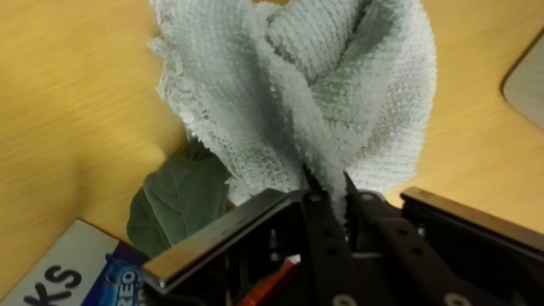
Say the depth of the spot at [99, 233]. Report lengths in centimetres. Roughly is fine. 27
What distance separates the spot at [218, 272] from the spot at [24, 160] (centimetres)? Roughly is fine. 23
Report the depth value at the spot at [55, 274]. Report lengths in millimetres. 228
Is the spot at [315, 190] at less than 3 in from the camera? no
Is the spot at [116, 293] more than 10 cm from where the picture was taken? yes
